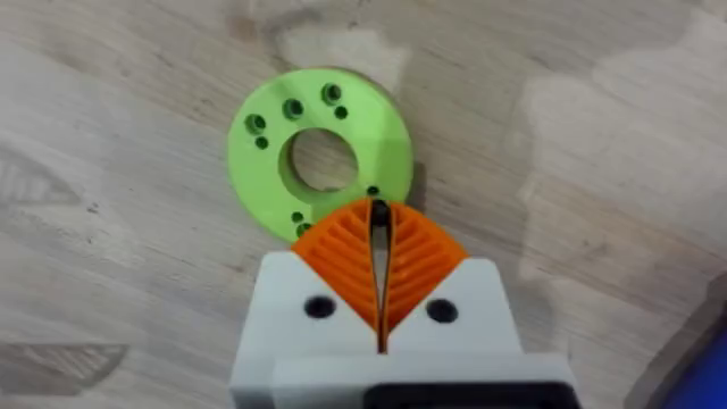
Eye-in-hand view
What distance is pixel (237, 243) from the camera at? 23.7 cm.
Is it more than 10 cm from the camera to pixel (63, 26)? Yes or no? Yes.
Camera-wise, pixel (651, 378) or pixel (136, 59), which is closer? Pixel (136, 59).
